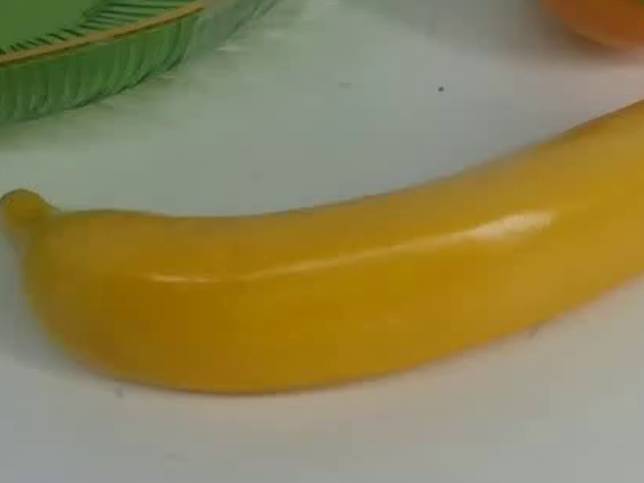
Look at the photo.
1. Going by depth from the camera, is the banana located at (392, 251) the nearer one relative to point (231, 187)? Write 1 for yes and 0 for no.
1
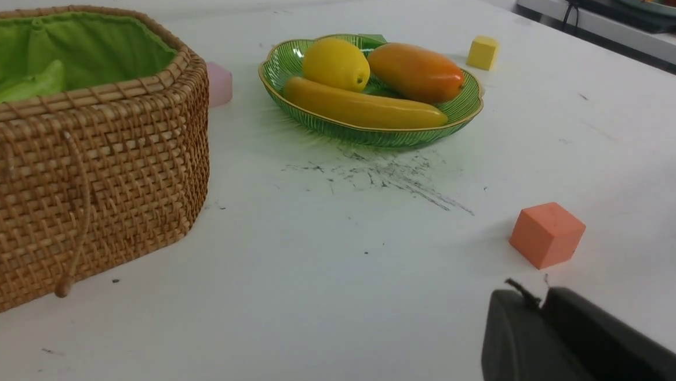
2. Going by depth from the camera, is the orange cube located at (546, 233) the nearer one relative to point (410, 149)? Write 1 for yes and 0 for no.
1
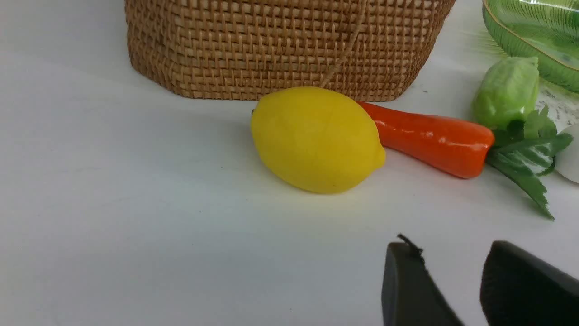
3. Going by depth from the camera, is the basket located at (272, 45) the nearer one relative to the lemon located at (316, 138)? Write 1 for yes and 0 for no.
0
